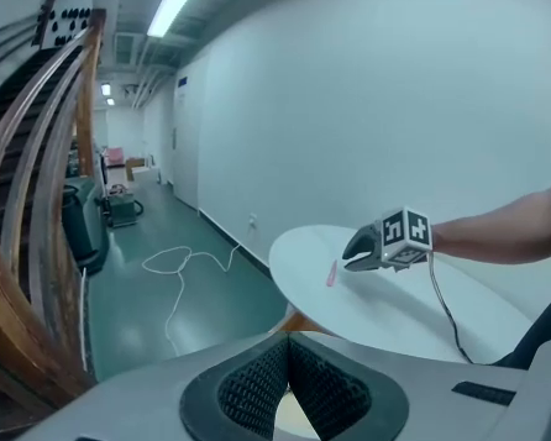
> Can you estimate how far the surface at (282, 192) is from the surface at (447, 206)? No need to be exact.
0.9 meters.
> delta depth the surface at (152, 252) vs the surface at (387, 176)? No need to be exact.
0.8 meters.
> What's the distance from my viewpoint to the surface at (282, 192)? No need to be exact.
1.3 meters.
